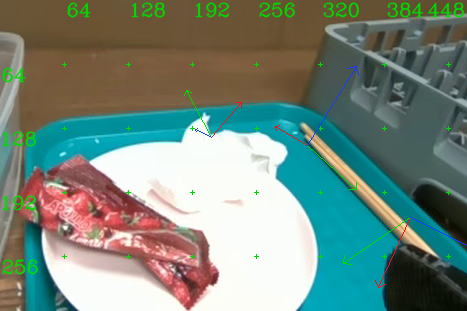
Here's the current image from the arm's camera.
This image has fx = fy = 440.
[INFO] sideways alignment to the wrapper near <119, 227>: 3.5 centimeters left
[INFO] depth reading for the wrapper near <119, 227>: 27.5 centimeters
